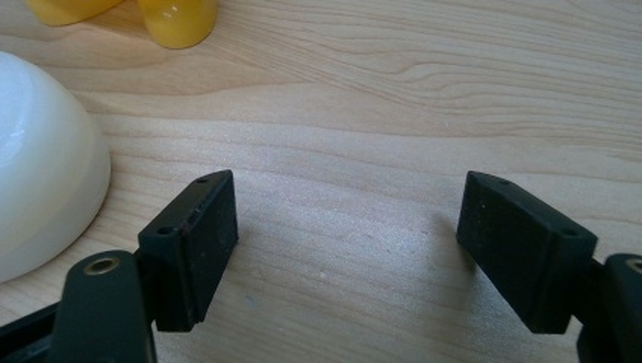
Please tell me the depth of the spot at pixel (547, 180) as seen from the camera. Report lengths in millimeters. Digits only. -> 115
Find the depth of the spot at pixel (402, 280). Report lengths in millimeters. Digits only. -> 98
Is the spot at pixel (262, 232) in excess of 200 mm from the lens? Return a boolean. -> false
distance camera the spot at pixel (554, 194)
Report lengths in millimeters. Digits only. -> 112
Estimate the camera's range to the spot at pixel (485, 152). Report lengths in millimeters. Digits only. -> 120
Could you estimate how far the spot at pixel (296, 170) is from the camera (millimeters)? Digits only. -> 116
